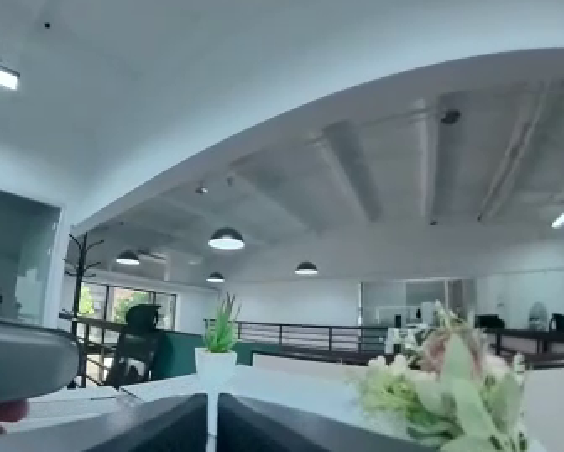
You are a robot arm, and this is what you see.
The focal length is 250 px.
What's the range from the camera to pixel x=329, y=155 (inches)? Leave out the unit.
153.9

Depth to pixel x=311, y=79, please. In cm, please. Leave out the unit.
135.0

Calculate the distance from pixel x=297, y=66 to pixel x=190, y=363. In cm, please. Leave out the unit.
173.3

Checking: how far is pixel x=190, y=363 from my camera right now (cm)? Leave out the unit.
106.1

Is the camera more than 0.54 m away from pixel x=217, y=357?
no

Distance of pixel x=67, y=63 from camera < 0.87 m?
no

